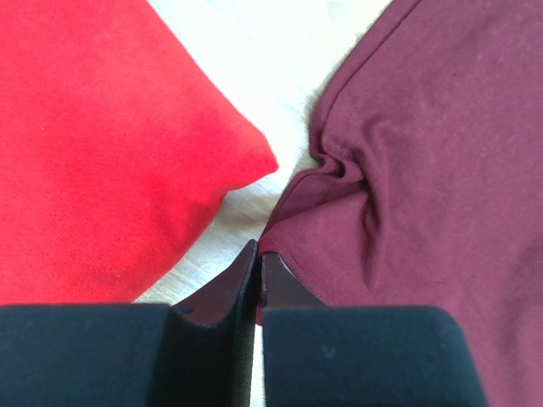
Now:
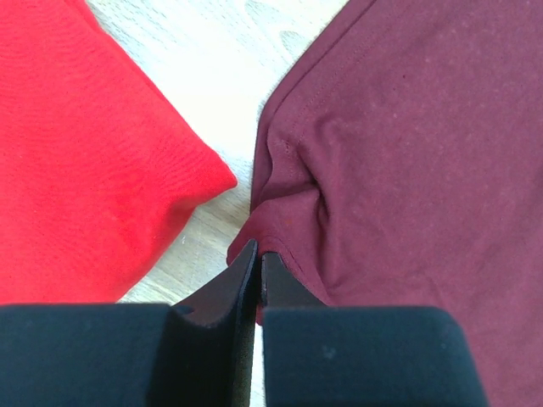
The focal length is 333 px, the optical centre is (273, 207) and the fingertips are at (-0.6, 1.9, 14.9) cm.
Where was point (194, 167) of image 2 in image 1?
[235, 148]
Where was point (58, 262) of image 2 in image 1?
[85, 249]
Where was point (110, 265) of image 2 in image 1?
[142, 254]
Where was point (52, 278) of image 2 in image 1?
[77, 267]
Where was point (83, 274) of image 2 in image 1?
[114, 265]
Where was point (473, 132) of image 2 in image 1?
[516, 133]
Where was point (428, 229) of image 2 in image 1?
[467, 233]
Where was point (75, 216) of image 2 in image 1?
[106, 201]
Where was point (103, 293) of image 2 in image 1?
[131, 285]
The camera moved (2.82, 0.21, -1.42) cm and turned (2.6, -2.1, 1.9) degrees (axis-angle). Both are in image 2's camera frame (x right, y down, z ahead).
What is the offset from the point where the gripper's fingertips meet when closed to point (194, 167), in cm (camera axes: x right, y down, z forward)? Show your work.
In image 1: (235, 148)
Lens distortion: small
With the camera's turn undone = (235, 148) rotated by (-2.6, 2.1, -1.9) degrees = (246, 165)
Disparity in x = 246 - 194 = 52 px
Pixels from centre = 246 - 273 = -27 px
Depth = (focal length * move right - pixels from centre * move ahead) / disparity = (333 * 2.82 - (-27) * (-1.42)) / 52 = (939.06 - 38.34) / 52 = 900.72 / 52 = 17.3 cm
Right of the camera = (x - centre x) * depth / focal length = (194 - 273) * 17.3 / 333 = -4.1 cm
Down from the camera = (y - centre y) * depth / focal length = (167 - 207) * 17.3 / 333 = -2.1 cm
Offset = (right, down, depth) - fingertips = (-4.1, -2.1, 17.3) - (-0.6, 1.9, 14.9) = (-3.5, -4.0, 2.4) cm
Between the fingers? no
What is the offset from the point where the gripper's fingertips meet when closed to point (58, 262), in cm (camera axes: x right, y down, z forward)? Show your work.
In image 1: (85, 249)
Lens distortion: small
With the camera's turn undone = (85, 249) rotated by (-2.6, 2.1, -1.9) degrees = (101, 269)
Disparity in x = 101 - 58 = 43 px
Pixels from centre = 101 - 273 = -172 px
Depth = (focal length * move right - pixels from centre * move ahead) / disparity = (333 * 2.82 - (-172) * (-1.42)) / 43 = (939.06 - 244.24) / 43 = 694.82 / 43 = 16.2 cm
Right of the camera = (x - centre x) * depth / focal length = (58 - 273) * 16.2 / 333 = -10.5 cm
Down from the camera = (y - centre y) * depth / focal length = (262 - 207) * 16.2 / 333 = 2.7 cm
Offset = (right, down, depth) - fingertips = (-10.5, 2.7, 16.2) - (-0.6, 1.9, 14.9) = (-9.9, 0.8, 1.3) cm
Between the fingers? no
